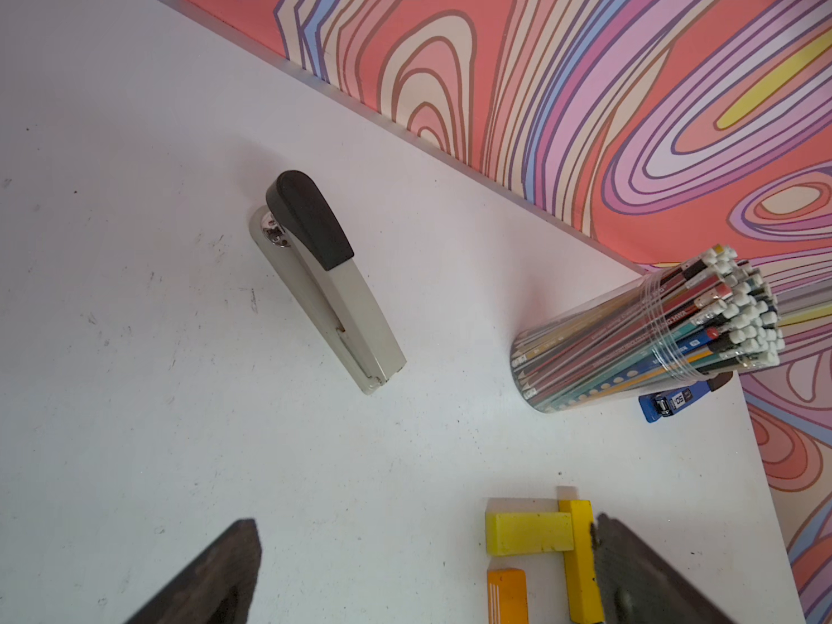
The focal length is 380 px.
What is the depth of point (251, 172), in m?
0.29
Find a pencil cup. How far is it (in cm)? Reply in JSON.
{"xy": [609, 350], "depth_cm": 29.0}
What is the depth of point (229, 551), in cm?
8.2
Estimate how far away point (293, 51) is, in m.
0.35
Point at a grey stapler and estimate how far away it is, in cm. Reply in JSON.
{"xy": [296, 231], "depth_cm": 23.6}
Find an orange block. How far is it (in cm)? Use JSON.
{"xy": [508, 605], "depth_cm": 27.6}
